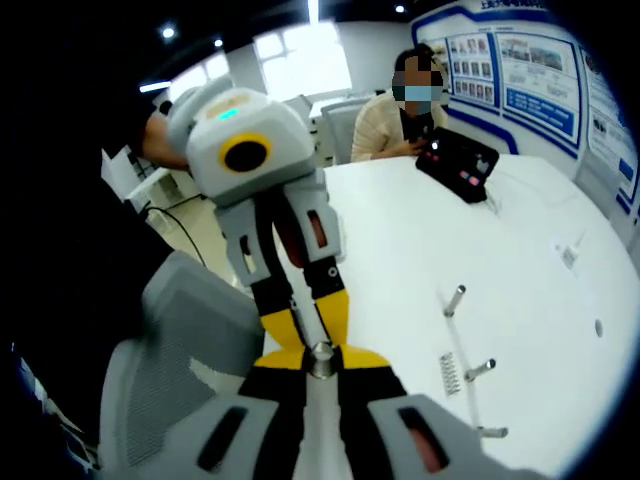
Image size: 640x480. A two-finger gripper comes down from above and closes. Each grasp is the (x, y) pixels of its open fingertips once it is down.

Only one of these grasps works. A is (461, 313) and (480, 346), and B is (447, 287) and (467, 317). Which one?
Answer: B

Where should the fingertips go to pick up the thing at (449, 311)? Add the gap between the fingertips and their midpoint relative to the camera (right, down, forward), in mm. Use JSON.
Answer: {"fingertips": [[440, 303], [468, 303]], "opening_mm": 39, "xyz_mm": [162, 69, 216]}

